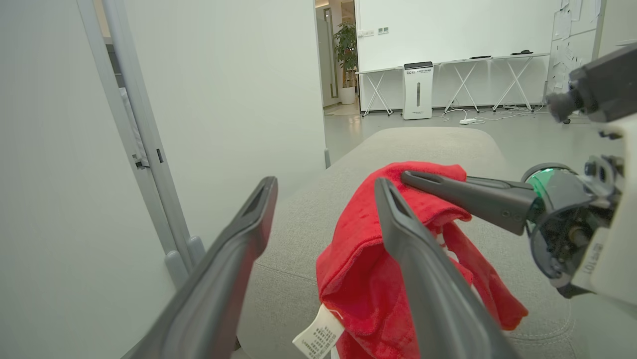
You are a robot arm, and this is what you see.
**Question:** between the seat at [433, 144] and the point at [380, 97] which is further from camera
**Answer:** point at [380, 97]

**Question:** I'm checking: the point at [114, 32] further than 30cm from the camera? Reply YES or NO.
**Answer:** YES

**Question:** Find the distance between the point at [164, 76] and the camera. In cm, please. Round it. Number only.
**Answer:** 59

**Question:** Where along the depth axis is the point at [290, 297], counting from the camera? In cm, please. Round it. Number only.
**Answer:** 38

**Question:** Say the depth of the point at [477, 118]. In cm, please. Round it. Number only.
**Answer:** 301

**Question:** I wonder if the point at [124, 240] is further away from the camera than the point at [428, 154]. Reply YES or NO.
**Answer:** NO

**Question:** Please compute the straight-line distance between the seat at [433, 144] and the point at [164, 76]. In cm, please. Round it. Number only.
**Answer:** 83

